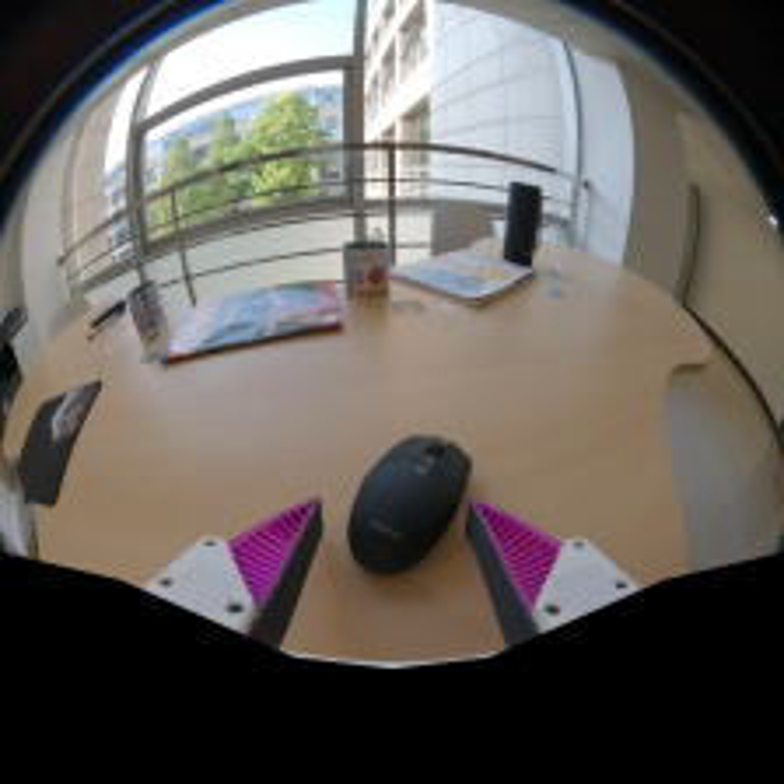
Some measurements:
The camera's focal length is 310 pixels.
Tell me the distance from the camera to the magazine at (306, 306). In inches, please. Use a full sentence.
Measured from the camera, the magazine at (306, 306) is 17.5 inches away.

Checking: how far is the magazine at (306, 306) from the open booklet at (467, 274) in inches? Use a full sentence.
Taking depth into account, the magazine at (306, 306) and the open booklet at (467, 274) are 11.9 inches apart.

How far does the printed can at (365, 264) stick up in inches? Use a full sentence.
In this pose, the height of the printed can at (365, 264) is 3.3 inches.

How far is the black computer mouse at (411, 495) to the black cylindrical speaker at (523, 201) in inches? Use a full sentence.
As the crow flies, the black computer mouse at (411, 495) to the black cylindrical speaker at (523, 201) is 27.2 inches.

